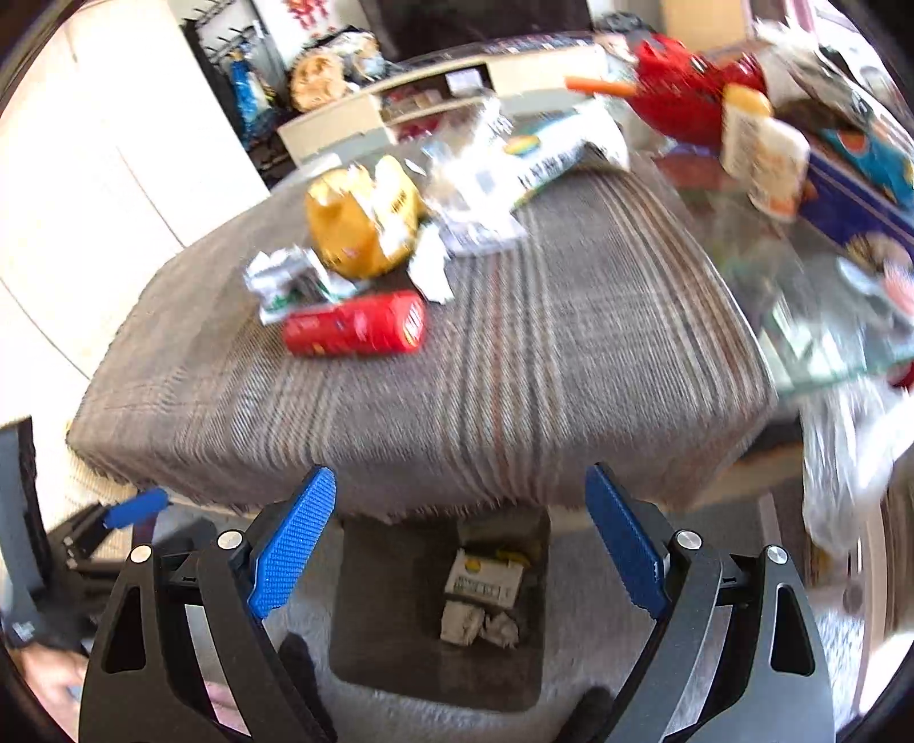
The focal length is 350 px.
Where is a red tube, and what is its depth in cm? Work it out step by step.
Pixel: (356, 324)
Edge pixels: (351, 300), (358, 355)
Size in the image = √((358 - 351)² + (355 - 300)²) = 55 px
Actual size ≈ 3.1 cm
Depth = focal length × actual size / size in the image = 350 × 3.1 / 55 = 19.7 cm
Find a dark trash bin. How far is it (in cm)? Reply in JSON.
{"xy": [395, 600], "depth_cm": 44.2}
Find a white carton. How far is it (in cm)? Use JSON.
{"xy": [486, 579], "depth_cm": 42.2}
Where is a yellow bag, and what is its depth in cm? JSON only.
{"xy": [360, 218], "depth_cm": 17.3}
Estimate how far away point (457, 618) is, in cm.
40.1
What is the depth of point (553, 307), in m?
0.19
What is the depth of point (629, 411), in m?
0.14
